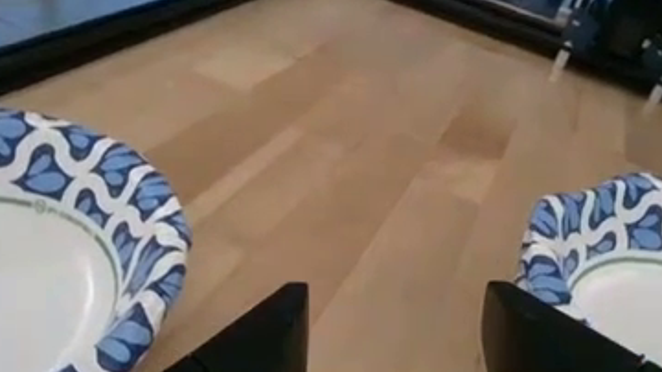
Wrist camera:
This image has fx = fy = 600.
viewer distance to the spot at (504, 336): 91 millimetres
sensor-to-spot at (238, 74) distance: 465 millimetres
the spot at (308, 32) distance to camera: 578 millimetres
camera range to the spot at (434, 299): 299 millimetres
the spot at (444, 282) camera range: 312 millimetres
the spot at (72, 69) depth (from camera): 415 millimetres
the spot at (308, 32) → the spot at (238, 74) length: 138 millimetres
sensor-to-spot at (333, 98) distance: 468 millimetres
